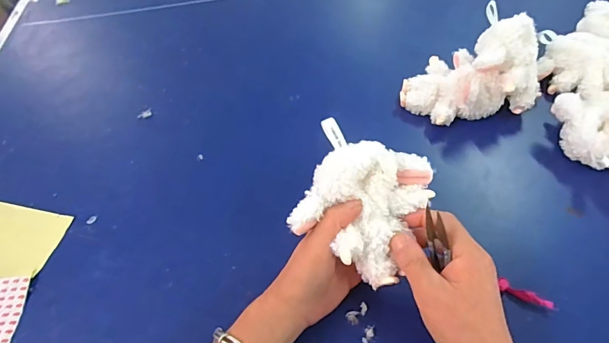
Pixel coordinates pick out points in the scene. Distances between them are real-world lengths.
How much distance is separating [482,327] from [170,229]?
350 mm

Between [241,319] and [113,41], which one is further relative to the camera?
[113,41]

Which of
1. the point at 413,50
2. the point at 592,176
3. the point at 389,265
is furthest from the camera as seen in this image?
the point at 413,50

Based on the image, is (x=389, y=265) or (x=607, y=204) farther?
(x=607, y=204)

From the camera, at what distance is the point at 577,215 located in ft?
1.422

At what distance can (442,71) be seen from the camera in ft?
1.750

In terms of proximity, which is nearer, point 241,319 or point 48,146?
point 241,319

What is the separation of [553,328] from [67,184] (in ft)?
1.922

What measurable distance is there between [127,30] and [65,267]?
45.7 cm

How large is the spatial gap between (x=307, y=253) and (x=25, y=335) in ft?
1.020

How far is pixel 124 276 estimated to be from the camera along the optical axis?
1.419 feet

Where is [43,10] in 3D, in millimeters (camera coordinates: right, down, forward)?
(-536, -330, 803)

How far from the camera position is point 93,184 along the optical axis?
523 millimetres

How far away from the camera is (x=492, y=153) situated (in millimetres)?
506

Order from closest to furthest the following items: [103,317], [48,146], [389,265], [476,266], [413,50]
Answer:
[476,266] → [389,265] → [103,317] → [48,146] → [413,50]

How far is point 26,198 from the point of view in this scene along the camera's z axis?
50.7 centimetres

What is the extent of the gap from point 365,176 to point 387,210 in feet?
0.121

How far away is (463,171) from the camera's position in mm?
493

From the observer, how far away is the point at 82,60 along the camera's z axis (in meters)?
0.686

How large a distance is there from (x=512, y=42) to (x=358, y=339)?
389mm

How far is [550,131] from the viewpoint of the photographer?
20.16 inches

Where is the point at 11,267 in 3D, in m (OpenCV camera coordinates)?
(-0.334, 0.109, 0.446)

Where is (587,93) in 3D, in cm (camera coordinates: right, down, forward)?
(37.0, -10.2, 51.2)
